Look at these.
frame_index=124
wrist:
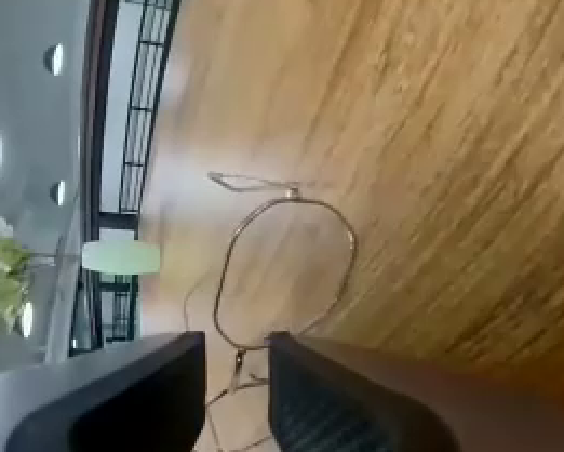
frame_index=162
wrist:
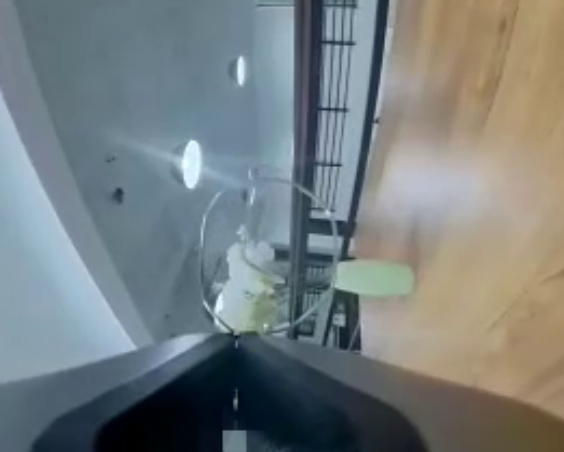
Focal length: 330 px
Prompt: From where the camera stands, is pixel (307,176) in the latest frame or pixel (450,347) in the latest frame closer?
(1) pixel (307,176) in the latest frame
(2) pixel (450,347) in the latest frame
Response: (2) pixel (450,347) in the latest frame

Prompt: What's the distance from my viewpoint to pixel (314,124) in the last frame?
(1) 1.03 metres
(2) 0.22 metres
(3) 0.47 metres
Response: (1) 1.03 metres

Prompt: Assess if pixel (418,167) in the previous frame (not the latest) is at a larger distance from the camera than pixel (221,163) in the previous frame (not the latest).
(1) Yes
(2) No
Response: (2) No

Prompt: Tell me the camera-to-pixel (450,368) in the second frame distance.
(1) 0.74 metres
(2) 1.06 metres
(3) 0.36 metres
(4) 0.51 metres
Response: (3) 0.36 metres

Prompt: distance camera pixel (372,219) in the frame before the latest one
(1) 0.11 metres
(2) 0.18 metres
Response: (1) 0.11 metres

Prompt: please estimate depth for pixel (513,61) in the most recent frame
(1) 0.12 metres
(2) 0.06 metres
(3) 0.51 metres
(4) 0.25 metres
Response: (4) 0.25 metres

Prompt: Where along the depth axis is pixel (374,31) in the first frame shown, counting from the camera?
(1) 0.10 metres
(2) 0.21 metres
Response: (1) 0.10 metres

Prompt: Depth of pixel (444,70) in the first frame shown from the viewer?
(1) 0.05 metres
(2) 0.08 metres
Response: (2) 0.08 metres

